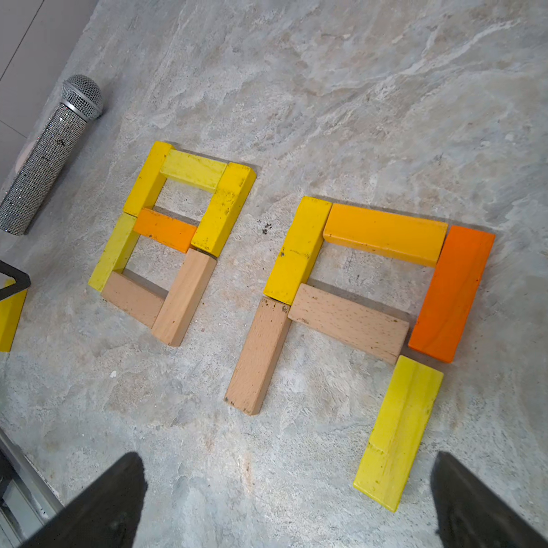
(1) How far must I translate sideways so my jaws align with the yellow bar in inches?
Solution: Something like 3.0 in right.
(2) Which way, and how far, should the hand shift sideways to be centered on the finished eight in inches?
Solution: It comes to 5.1 in left.
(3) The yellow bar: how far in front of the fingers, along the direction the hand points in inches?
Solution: The yellow bar: 3.3 in.
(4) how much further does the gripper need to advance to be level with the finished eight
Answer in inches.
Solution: Around 10.4 in forward.
